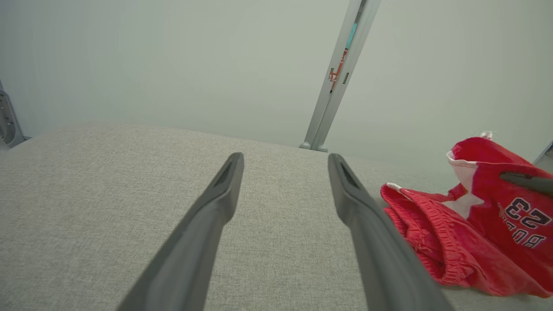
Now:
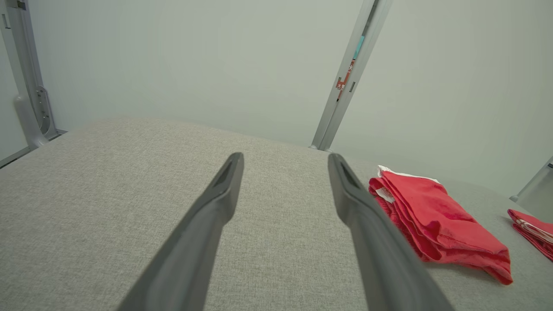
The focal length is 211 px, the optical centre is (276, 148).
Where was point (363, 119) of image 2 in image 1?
[357, 112]
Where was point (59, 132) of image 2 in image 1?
[25, 138]
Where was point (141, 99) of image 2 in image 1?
[114, 99]
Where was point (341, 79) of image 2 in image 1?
[334, 70]
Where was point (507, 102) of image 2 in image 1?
[505, 90]
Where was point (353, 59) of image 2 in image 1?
[346, 49]
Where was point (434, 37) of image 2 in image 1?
[432, 22]
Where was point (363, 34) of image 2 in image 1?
[355, 22]
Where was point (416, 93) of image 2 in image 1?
[413, 82]
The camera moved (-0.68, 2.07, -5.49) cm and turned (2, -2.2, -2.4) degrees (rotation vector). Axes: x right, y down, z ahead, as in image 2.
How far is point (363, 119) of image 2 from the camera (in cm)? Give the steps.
In image 1: (357, 112)
Lens distortion: small
Corrected for the turn = (357, 112) rotated by (-2, 2.2, 2.4) degrees = (367, 123)
Disparity in x = 367 - 363 = 4 px, too small to triangulate
Depth by eye ≈ 75.9 cm
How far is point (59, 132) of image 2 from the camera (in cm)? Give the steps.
In image 1: (25, 138)
Lens distortion: too large to triangulate
Depth by eye ≈ 78.1 cm
